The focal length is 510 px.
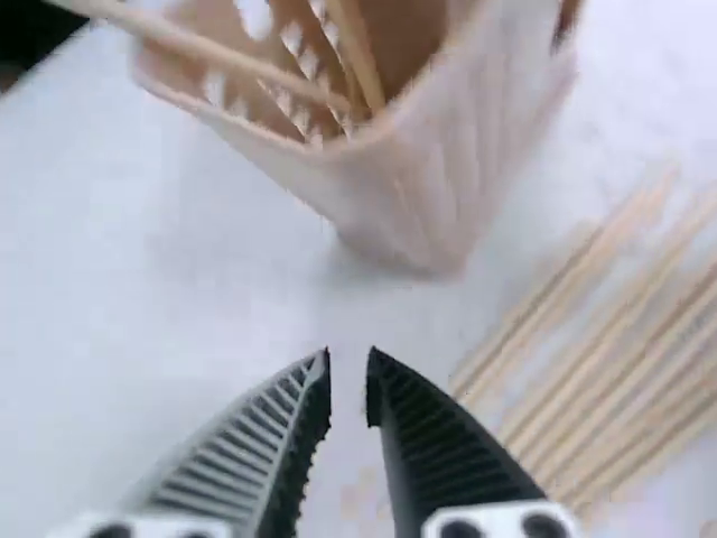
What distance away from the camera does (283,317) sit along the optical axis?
0.24 m

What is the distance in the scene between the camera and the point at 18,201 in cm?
29.6

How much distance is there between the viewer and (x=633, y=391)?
20.5 centimetres

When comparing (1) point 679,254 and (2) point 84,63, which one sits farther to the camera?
(2) point 84,63

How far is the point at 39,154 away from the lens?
298 millimetres

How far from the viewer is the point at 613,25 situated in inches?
9.16

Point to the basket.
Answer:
(448, 169)

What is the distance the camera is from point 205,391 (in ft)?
0.82

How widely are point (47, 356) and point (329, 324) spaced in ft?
0.52

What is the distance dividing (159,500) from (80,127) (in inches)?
10.80

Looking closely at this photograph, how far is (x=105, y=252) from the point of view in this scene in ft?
0.90

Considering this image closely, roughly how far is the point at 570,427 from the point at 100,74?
0.31m

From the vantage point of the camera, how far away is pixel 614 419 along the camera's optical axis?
0.21 metres

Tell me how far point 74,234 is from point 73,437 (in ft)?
0.35

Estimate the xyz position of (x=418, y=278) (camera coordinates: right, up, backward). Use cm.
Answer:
(3.3, -0.7, -23.2)

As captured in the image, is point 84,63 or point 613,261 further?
point 84,63

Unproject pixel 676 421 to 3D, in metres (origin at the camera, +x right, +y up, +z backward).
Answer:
(0.129, -0.062, -0.200)
